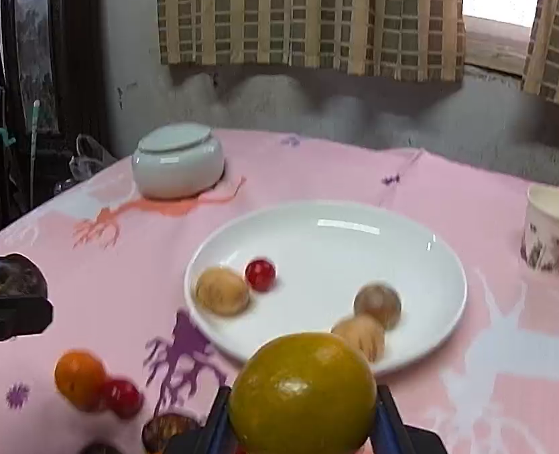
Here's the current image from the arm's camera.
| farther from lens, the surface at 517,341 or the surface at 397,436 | surface at 517,341 |
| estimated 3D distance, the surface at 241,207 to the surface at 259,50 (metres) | 0.787 |
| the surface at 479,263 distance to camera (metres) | 0.408 |
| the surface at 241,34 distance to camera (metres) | 1.130 |
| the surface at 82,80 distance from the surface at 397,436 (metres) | 1.635 |
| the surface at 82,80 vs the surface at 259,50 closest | surface at 259,50 |
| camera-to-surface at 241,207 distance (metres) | 0.536 |
